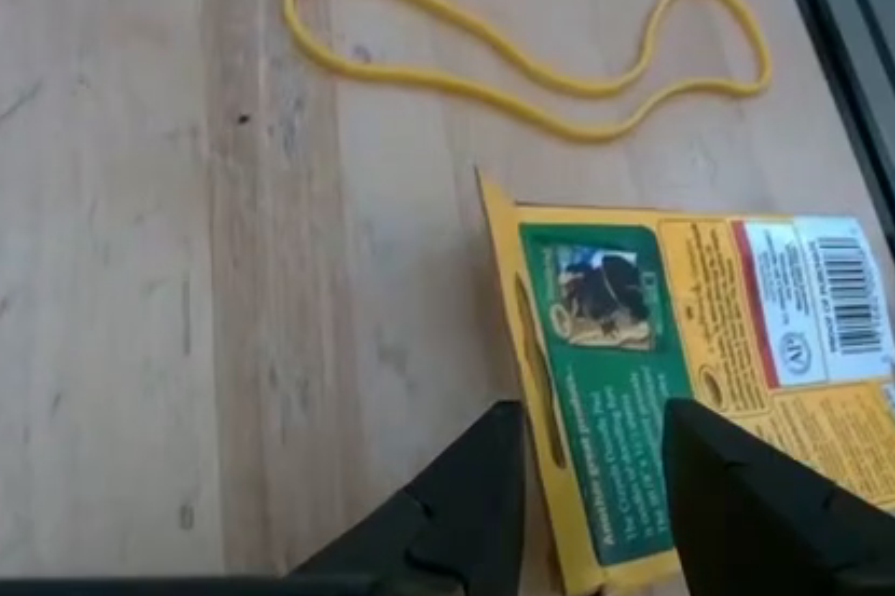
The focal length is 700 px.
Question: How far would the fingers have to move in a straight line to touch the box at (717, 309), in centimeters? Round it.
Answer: 5 centimeters

